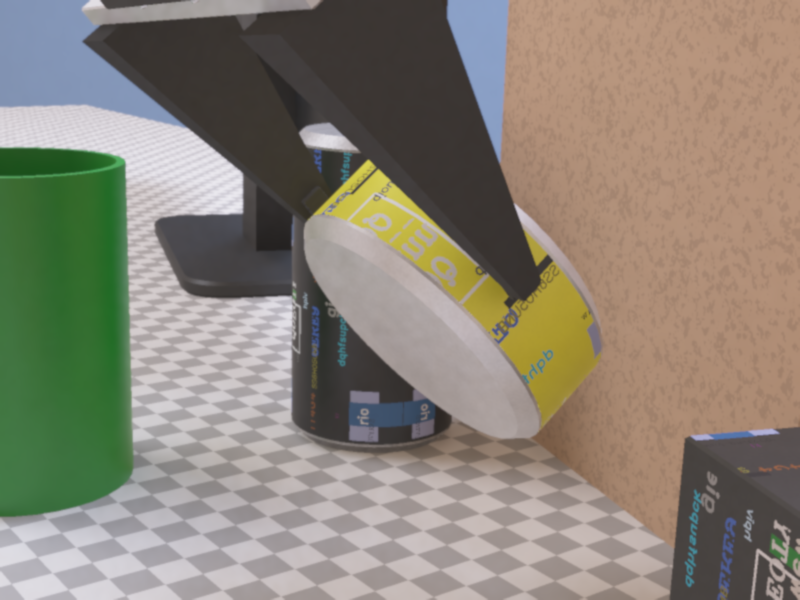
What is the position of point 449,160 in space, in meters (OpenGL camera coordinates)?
(0.011, 0.030, -0.257)

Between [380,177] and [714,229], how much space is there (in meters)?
0.113

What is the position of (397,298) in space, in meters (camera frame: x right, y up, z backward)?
(-0.001, 0.000, -0.303)

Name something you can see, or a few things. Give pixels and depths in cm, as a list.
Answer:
- can (453,309): 28.8 cm

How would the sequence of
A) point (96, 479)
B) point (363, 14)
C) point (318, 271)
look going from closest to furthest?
point (363, 14), point (318, 271), point (96, 479)

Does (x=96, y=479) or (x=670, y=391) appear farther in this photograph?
(x=96, y=479)

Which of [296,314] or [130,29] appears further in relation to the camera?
[296,314]

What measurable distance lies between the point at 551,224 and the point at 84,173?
6.95 inches

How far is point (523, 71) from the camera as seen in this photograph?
1.558 ft

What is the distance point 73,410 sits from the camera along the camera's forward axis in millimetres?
401

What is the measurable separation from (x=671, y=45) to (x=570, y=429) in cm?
15.3

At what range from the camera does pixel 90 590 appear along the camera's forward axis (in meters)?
0.353

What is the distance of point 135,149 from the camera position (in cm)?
131.3

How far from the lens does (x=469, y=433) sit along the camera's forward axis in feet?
1.609

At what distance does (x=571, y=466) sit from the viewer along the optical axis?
456 mm

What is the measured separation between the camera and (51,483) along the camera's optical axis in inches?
15.83

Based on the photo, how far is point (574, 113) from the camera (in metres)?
0.438
